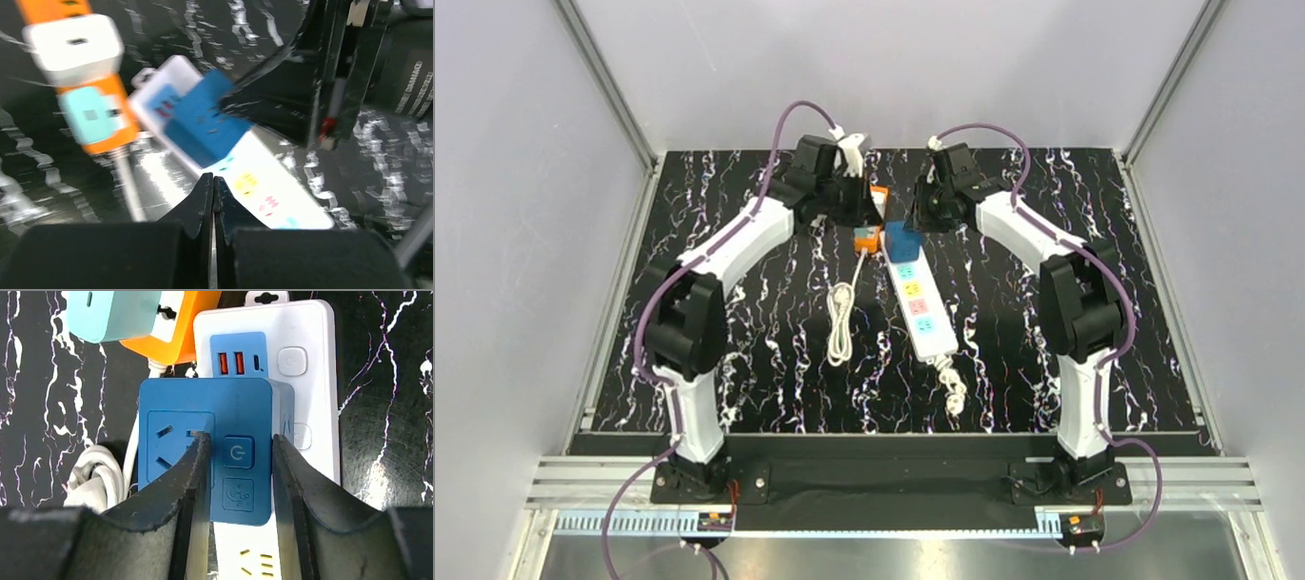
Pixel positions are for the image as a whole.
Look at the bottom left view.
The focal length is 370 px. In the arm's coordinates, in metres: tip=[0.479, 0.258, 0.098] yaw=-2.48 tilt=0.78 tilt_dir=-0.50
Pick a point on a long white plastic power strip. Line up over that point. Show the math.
Long white plastic power strip: pixel (316, 410)
Where the gripper would land: (243, 443)
Offset right in the picture ≈ 0.017 m
Offset up in the picture ≈ 0.002 m
Picture right, in the arm's axes = (cos(yaw), sin(yaw)) = (cos(-2.48), sin(-2.48)) = (-0.789, -0.614)
Picture up, in the arm's axes = (-sin(yaw), cos(yaw)) = (0.614, -0.789)
Move = offset right * picture right + offset up * picture up = 0.017 * (-0.789, -0.614) + 0.002 * (0.614, -0.789) = (-0.012, -0.012) m
New position = tip + move = (0.479, 0.258) + (-0.012, -0.012) = (0.467, 0.246) m
Length of the move = sqrt((-0.012)^2 + (-0.012)^2) = 0.017 m
Lined up already (within 0.02 m)? 0.017 < 0.02, so yes
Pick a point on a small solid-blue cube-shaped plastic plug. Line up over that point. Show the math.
Small solid-blue cube-shaped plastic plug: pixel (169, 415)
Where the gripper would land: (243, 443)
Offset right in the picture ≈ -0.032 m
Offset up in the picture ≈ 0.010 m
Picture right, in the arm's axes = (cos(yaw), sin(yaw)) = (cos(-2.48), sin(-2.48)) = (-0.789, -0.614)
Picture up, in the arm's axes = (-sin(yaw), cos(yaw)) = (0.614, -0.789)
Move = offset right * picture right + offset up * picture up = -0.032 * (-0.789, -0.614) + 0.010 * (0.614, -0.789) = (0.031, 0.012) m
New position = tip + move = (0.479, 0.258) + (0.031, 0.012) = (0.510, 0.270) m
Length of the move = sqrt(0.031^2 + 0.012^2) = 0.033 m
Lined up already (within 0.02 m)? 0.033 >= 0.02, so no
